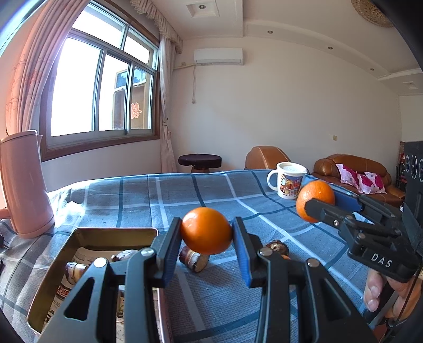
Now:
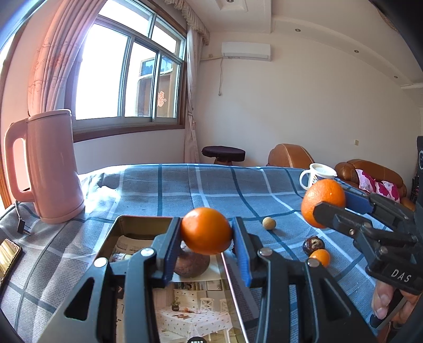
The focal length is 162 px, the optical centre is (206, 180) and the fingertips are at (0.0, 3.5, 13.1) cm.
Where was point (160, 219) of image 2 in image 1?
[117, 230]
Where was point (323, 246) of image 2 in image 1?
[286, 251]
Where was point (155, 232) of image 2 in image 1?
[112, 243]
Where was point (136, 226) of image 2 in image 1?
[95, 238]
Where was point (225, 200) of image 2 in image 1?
[184, 208]
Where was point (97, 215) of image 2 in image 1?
[63, 229]
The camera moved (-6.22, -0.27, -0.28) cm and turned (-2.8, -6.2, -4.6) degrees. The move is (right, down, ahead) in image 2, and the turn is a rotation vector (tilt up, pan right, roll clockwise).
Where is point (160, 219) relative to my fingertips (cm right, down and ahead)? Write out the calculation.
Match in image 1: (117, 230)
Lens distortion: too large to triangulate
Depth: about 23.4 cm
Right of the camera: about -7.1 cm
Down from the camera: about 5.9 cm
Offset = (right, down, depth) - fingertips = (-7.1, 5.9, 23.4) - (0.0, 3.5, 13.1) = (-7.1, 2.4, 10.3) cm
Would closing now pinch that exact spot? no
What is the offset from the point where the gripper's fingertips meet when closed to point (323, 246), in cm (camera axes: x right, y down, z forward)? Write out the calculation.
Match in image 1: (286, 251)
Lens distortion: too large to triangulate
Depth: about 20.5 cm
Right of the camera: about 19.8 cm
Down from the camera: about 11.2 cm
Offset = (right, down, depth) - fingertips = (19.8, 11.2, 20.5) - (0.0, 3.5, 13.1) = (19.8, 7.7, 7.4) cm
Would closing now pinch that exact spot? no
